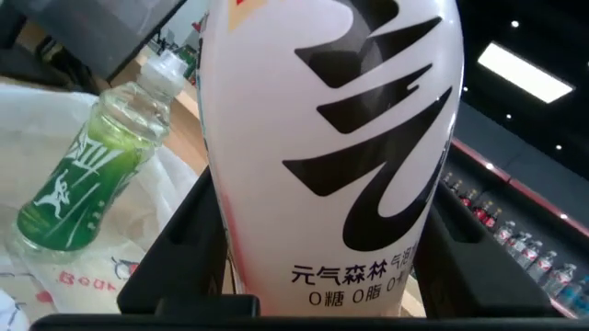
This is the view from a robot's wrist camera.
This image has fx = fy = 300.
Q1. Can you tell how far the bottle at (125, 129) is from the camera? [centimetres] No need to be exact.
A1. 27

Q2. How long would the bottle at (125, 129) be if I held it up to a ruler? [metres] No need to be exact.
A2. 0.23

